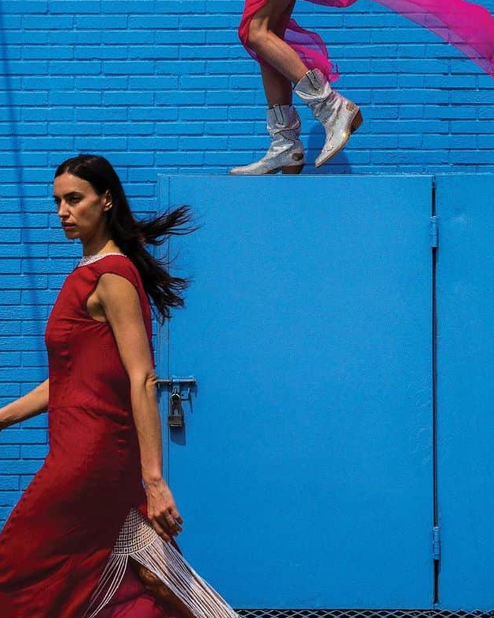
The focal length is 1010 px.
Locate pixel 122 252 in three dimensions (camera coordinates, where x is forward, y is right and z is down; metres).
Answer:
(3.35, -0.41, -0.19)

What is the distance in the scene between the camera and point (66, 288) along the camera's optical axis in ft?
10.6

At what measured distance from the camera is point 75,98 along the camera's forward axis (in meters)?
5.61

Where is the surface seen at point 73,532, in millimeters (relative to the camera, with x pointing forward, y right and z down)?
(3147, -531, 684)

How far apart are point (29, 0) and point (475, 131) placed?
2.60 metres

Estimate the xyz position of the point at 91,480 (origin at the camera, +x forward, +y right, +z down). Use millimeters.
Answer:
(3128, -476, 522)

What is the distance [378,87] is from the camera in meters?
5.64

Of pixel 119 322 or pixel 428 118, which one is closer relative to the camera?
pixel 119 322

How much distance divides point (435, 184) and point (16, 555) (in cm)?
230

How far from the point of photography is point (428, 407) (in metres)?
4.29

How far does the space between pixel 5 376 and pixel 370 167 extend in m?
2.35

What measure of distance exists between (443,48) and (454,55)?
0.24ft

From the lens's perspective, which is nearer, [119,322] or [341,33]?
[119,322]

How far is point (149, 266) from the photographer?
3.40 m

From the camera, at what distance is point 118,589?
3.25 meters

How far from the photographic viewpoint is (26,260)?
563 centimetres

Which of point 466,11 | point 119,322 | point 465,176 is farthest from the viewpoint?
point 466,11

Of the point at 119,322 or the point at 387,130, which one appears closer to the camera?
the point at 119,322

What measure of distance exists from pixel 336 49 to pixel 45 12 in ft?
5.39

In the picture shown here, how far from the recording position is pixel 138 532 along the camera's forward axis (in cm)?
327

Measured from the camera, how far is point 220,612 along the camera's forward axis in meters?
3.29

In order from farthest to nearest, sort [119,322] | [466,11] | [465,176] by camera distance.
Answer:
[466,11] > [465,176] > [119,322]

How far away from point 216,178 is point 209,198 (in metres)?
0.09
